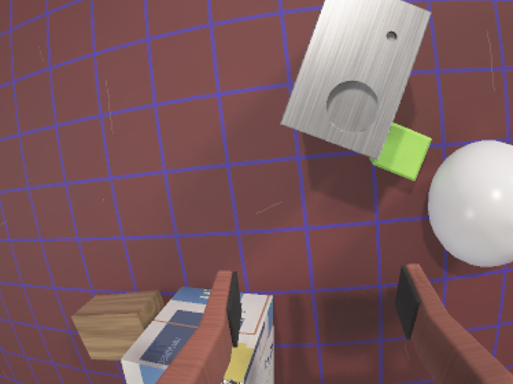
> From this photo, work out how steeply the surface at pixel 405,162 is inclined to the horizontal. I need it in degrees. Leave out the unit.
0
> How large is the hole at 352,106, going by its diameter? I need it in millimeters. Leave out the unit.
20
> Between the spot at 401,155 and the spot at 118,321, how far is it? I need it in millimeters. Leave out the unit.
205
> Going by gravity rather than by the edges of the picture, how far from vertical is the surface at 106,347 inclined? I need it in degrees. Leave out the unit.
90
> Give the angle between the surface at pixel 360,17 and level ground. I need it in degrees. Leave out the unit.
0
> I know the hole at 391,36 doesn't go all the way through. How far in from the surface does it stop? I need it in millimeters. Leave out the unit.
4
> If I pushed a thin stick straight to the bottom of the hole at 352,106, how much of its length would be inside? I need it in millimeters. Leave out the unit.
6
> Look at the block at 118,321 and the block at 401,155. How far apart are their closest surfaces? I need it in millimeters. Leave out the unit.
171
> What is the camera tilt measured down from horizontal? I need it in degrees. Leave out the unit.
72
